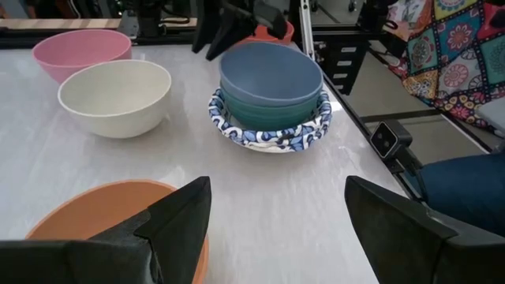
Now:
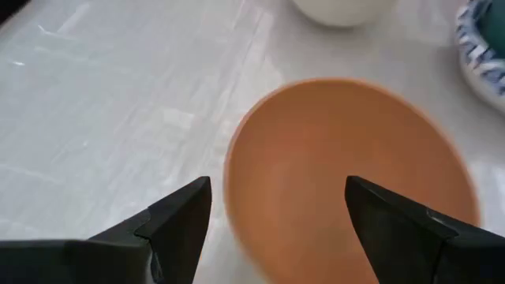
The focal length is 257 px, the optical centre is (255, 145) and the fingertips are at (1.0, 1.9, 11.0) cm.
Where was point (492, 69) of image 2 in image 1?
[231, 132]
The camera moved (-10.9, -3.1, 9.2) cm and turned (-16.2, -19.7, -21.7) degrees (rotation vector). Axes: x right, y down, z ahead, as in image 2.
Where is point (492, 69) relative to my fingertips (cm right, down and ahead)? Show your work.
Same point in image 1: (231, 132)
Lens distortion: small
Corrected for the turn = (231, 132) rotated by (16.2, 19.7, 21.7) degrees = (343, 64)
Shift in x = 343 - 492 = -149 px
Pixels from centre = 343 - 255 = 88 px
Depth = (focal length * move right - pixels from centre * move ahead) / shift = (257 * (-10.9) - 88 * 9.2) / (-149) = (-2801.3 - 809.6) / (-149) = -3610.9 / (-149) = 24.2 cm
Right of the camera ~ 22.7 cm
Down from the camera ~ -7.3 cm
Offset = (right, down, depth) - fingertips = (22.7, -7.3, 24.2) - (1.0, 1.9, 11.0) = (21.7, -9.2, 13.2) cm
Would the fingertips close on that exact spot? no
